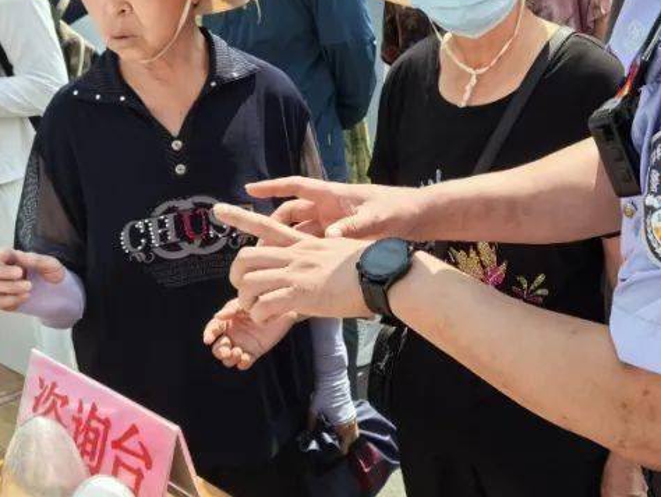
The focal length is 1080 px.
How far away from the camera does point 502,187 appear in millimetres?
1562

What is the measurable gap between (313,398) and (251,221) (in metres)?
0.88

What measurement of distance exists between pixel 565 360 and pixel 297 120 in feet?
4.25

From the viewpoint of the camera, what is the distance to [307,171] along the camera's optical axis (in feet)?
7.49

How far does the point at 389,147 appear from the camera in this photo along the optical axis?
2.19 meters

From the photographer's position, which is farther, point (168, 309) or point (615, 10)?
point (615, 10)

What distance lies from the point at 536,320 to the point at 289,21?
9.15 feet

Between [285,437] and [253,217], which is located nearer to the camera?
[253,217]

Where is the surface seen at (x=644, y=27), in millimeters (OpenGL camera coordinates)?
(350, 246, -1162)

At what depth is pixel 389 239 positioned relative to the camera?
1.27 m

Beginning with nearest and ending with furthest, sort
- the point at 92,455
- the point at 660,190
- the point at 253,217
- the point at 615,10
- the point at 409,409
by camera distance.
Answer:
the point at 660,190 → the point at 253,217 → the point at 92,455 → the point at 409,409 → the point at 615,10

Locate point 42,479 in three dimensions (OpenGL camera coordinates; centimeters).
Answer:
(-40, -32, -160)

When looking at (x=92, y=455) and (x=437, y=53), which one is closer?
(x=92, y=455)

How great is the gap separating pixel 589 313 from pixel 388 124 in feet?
1.85

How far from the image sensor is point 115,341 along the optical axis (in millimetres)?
2194

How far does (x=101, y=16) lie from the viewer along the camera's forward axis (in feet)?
7.10

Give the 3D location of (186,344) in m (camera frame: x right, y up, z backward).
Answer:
(-0.28, -0.18, -2.15)

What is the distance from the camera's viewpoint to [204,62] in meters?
2.21

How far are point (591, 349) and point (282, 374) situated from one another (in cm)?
123

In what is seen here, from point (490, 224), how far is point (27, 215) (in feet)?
3.60

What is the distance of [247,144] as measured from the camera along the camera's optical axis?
216 centimetres

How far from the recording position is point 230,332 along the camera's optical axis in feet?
5.78

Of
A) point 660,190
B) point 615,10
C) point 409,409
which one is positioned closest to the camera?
point 660,190
